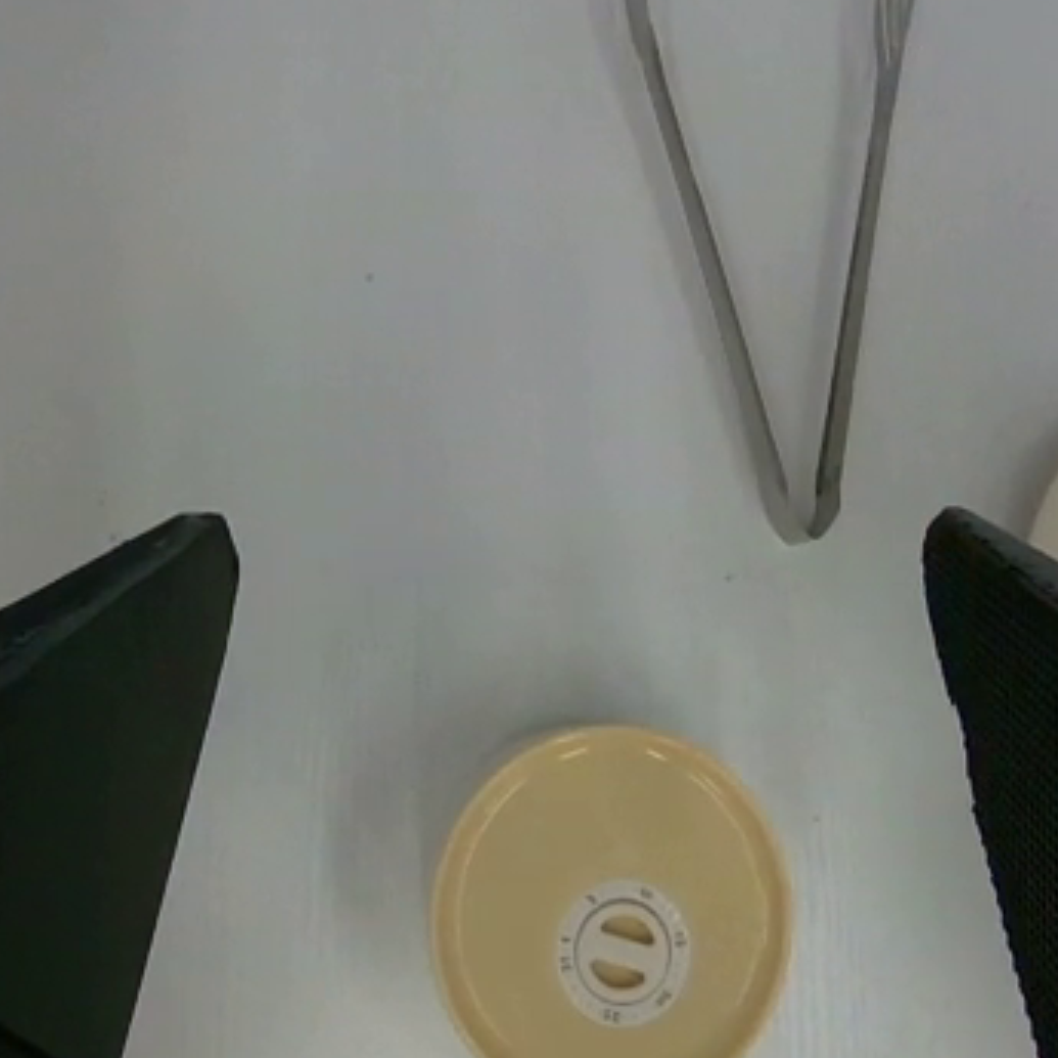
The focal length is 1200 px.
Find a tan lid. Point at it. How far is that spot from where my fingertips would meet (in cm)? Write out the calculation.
Where the fingertips would meet: pixel (569, 543), depth ≈ 14.9 cm
Tan lid: pixel (611, 915), depth ≈ 37.3 cm
Ahead = object depth − fingertip depth = 37.3 − 14.9 = 22.4 cm
Right of the fingertips ≈ 1.5 cm
Down from the fingertips ≈ 14.5 cm
Straight-line distance = √(ahead² + right² + down²) = √(22.4² + 1.5² + 14.5²) = 26.7 cm
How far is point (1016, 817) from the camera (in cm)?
11.9
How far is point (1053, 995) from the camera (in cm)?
11.0
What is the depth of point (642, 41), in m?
0.537
